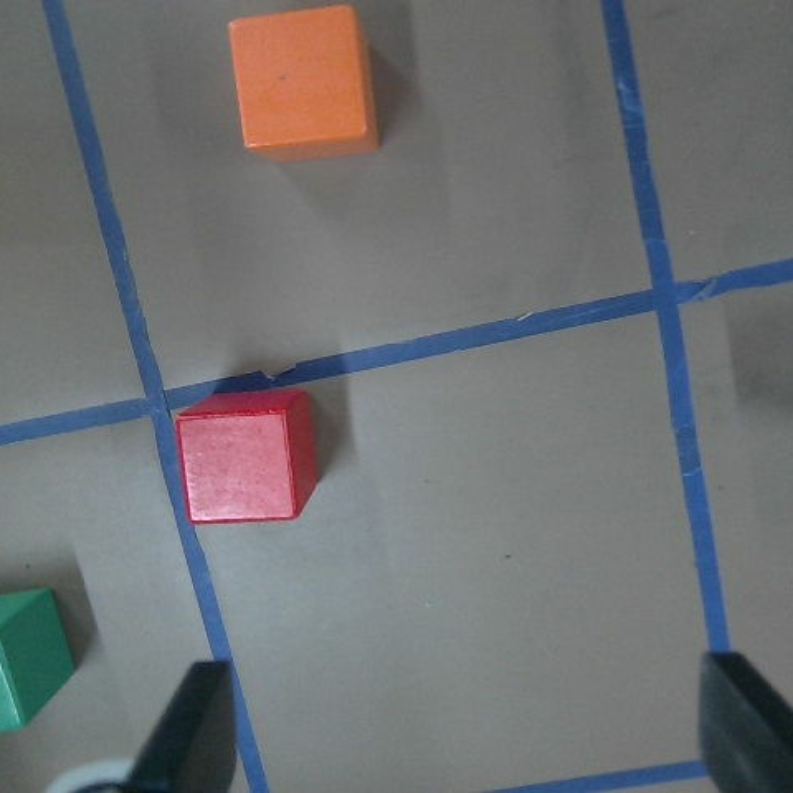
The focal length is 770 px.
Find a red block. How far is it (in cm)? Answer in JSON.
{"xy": [248, 450], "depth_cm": 32.1}
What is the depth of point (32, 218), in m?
0.360
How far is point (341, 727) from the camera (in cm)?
39.7
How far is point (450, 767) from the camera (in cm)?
39.7
